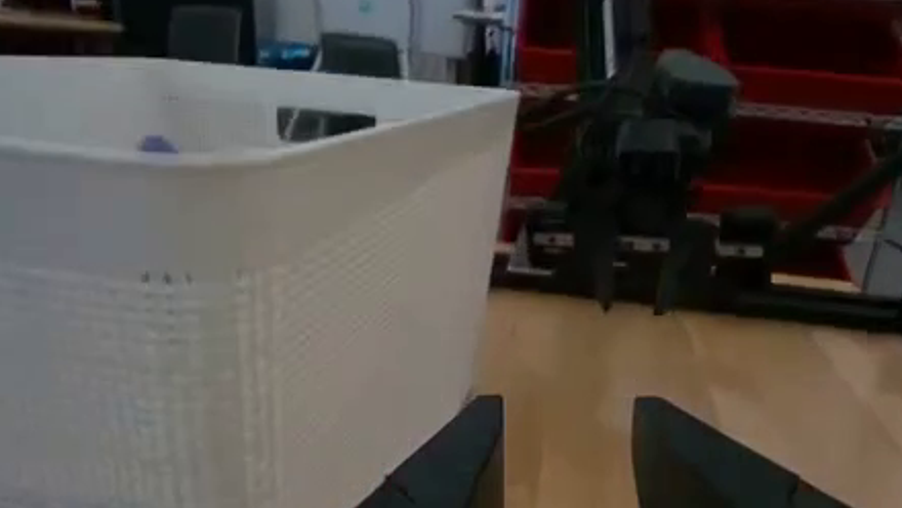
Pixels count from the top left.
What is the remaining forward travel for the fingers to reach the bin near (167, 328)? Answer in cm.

4

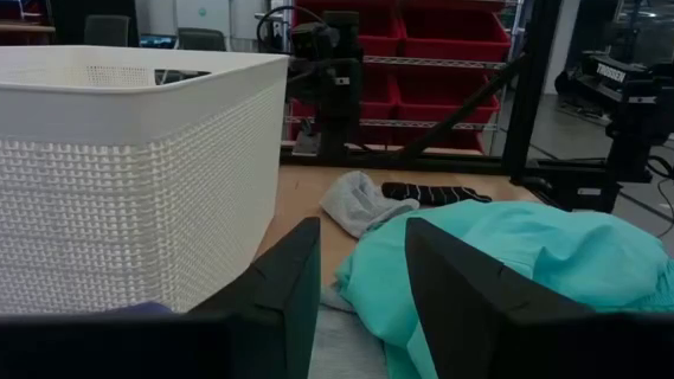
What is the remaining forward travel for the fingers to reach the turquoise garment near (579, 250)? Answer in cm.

17

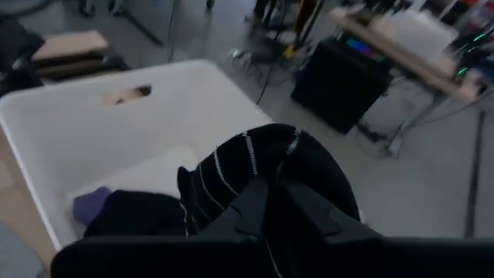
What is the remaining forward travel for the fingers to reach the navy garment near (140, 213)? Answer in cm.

24

